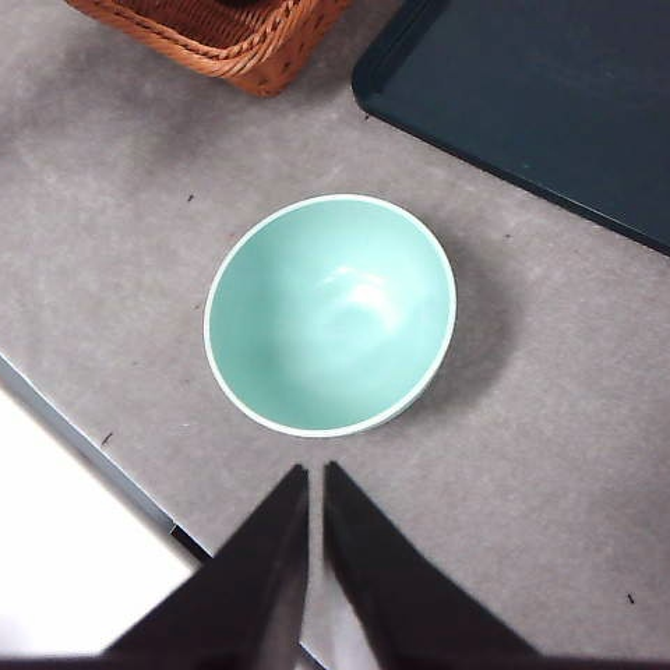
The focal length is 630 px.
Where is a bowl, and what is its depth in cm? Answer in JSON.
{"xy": [330, 314], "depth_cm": 34.5}
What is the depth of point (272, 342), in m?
0.337
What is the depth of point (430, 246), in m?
0.287
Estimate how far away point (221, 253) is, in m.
0.385
